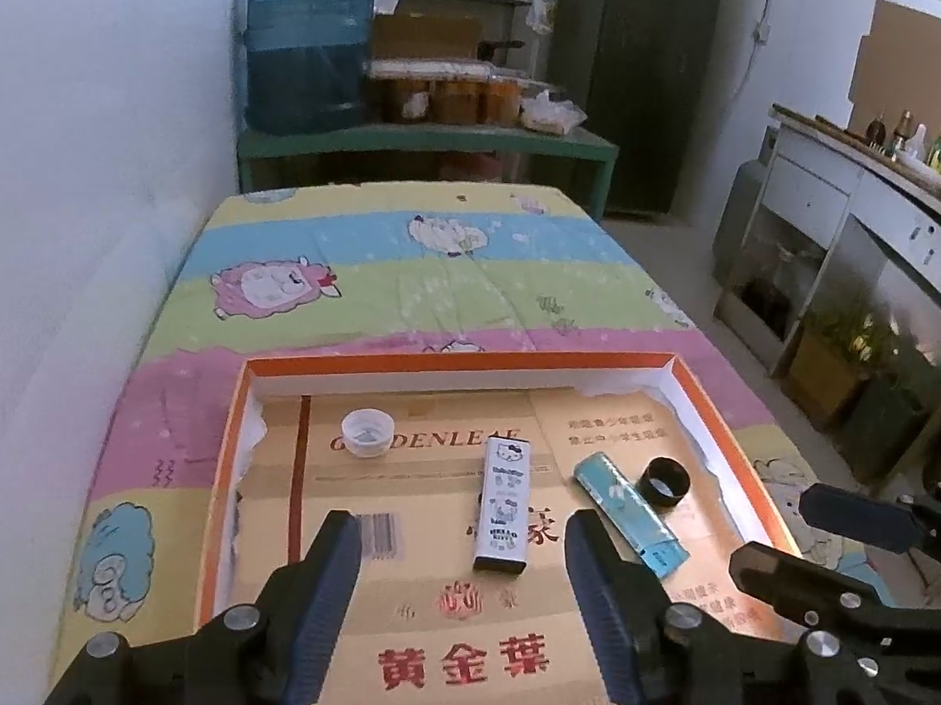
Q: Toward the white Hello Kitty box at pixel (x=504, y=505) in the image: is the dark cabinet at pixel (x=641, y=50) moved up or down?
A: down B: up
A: A: down
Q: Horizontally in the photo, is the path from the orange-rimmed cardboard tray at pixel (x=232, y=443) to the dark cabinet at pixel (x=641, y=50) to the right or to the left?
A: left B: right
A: B: right
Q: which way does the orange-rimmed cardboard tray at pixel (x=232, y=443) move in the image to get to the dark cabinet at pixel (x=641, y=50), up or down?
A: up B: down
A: A: up
